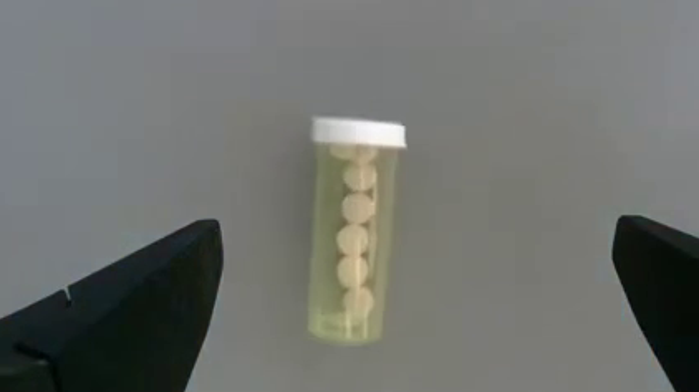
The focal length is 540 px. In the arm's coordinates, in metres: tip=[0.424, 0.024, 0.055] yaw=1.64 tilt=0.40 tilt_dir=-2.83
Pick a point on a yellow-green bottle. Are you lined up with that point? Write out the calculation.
Yellow-green bottle: at (355, 229)
Going straight down, the gripper lands at: (433, 223)
Error right in the image ≈ -0.023 m
Error up in the image ≈ -0.001 m
Image right, in the arm's axes = (cos(yaw), sin(yaw)) = (cos(1.64), sin(1.64)) = (-0.069, 0.998)
Image up, in the arm's axes = (-sin(yaw), cos(yaw)) = (-0.998, -0.069)
Move = error right · image right + error up · image up = -0.023 · (-0.069, 0.998) + (-0.001) · (-0.998, -0.069) = (0.003, -0.023) m
New position = tip + move = (0.424, 0.024) + (0.003, -0.023) = (0.427, 0.001) m
Length of the move = √(0.003² + (-0.023)²) = 0.023 m
Lined up (within 0.02 m)? 0.023 ≥ 0.02, so no
